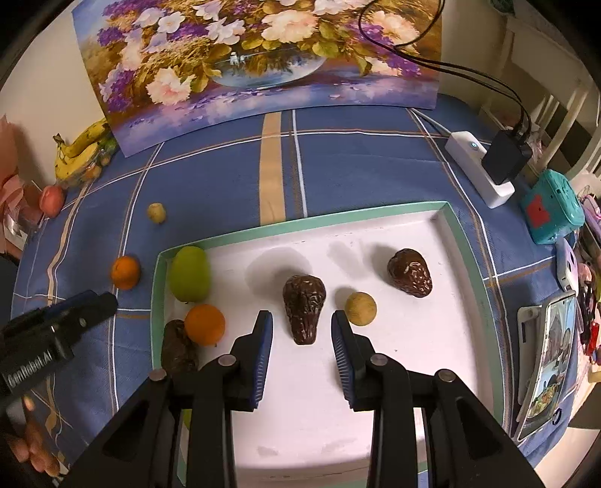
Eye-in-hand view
> Put a dot at the midpoint of the green fruit at column 188, row 271 and the wrinkled brown avocado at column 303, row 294: is the green fruit at column 188, row 271 to the dot's left or right?
left
> Of the two ends of the x-interval covering the wrinkled brown avocado and the green fruit at column 188, row 271, which, right or left, is set by the green fruit at column 188, row 271?
left
